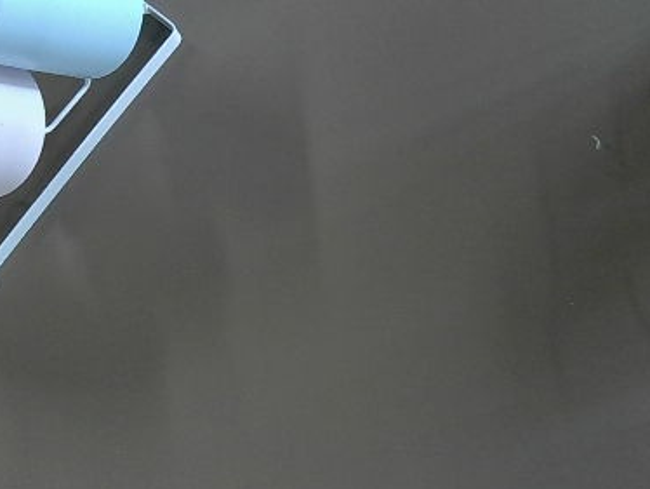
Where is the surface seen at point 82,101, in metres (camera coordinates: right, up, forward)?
(-0.149, 0.088, 0.483)

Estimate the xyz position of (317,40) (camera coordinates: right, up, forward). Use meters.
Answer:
(-0.005, 0.121, 0.480)

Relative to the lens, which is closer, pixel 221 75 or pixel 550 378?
pixel 550 378

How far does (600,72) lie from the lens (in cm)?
46.3

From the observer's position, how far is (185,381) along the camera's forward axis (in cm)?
45.2

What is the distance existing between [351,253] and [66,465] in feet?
0.660

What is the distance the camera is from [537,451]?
0.432m

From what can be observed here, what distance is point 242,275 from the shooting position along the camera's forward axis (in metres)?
0.460

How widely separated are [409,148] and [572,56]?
10.3 cm

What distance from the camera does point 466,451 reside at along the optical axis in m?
0.435

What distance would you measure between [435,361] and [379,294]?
0.150 ft

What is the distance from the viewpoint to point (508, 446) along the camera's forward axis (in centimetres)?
43.4

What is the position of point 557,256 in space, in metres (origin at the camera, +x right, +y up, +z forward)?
(0.123, -0.006, 0.448)

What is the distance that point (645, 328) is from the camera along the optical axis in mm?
439

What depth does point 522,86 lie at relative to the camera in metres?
0.465

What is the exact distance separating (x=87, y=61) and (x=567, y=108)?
26.1 centimetres

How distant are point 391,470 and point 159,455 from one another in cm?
12.8

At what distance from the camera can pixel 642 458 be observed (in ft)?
1.405

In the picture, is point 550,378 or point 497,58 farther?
point 497,58

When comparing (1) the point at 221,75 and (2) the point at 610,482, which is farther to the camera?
(1) the point at 221,75

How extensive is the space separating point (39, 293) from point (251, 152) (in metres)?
0.152
